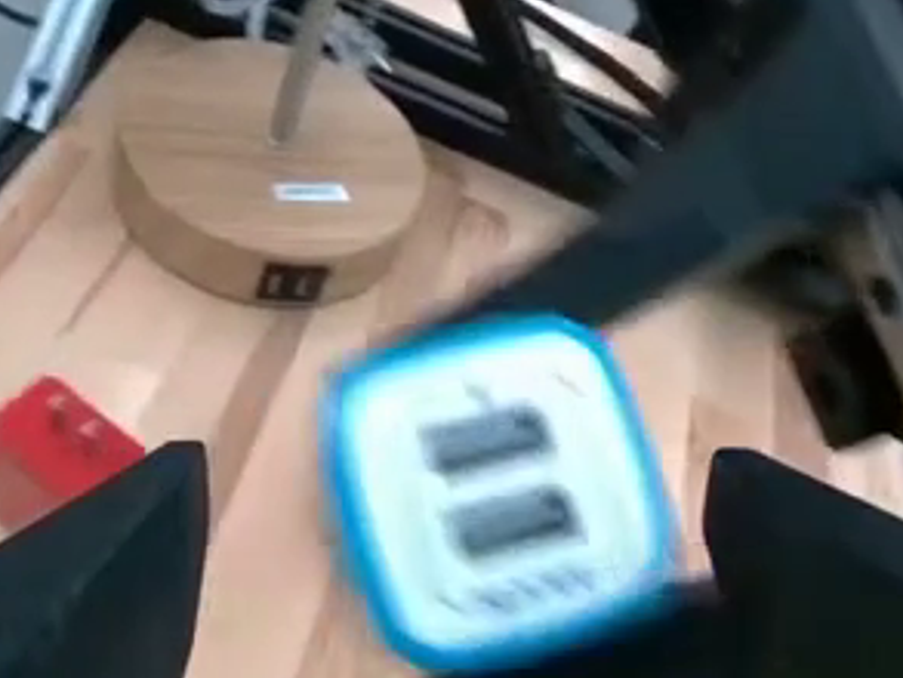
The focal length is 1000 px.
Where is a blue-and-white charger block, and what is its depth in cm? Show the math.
Pixel: (494, 466)
Opposite edges: (442, 332), (548, 651)
Size in the image = √((548 - 442)² + (651 - 332)²) = 336 px
Real size ≈ 3.4 cm
Distance from the camera = focal length · real size / size in the image = 1000 · 3.4 / 336 = 10.1 cm
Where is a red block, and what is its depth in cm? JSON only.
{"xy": [63, 448], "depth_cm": 30.3}
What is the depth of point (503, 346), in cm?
10.6
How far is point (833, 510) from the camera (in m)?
0.088
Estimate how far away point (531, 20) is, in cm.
63.8
